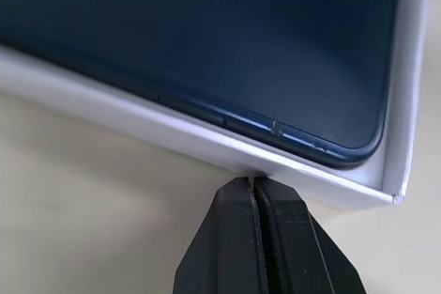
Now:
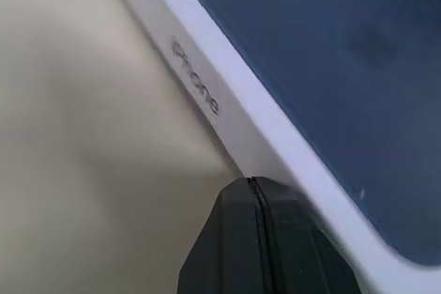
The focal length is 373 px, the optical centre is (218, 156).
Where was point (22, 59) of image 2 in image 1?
out of view
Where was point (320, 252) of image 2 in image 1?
on the gripper
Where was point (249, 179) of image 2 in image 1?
on the gripper
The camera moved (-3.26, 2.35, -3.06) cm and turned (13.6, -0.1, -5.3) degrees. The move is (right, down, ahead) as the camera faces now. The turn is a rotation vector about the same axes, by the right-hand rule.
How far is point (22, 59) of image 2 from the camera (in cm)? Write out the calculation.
Same point in image 1: out of view, so can't triangulate
Depth by eye: about 11.2 cm
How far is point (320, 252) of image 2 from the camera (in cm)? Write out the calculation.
Same point in image 1: it moves with the camera, so can't triangulate
Depth by eye: about 6.5 cm
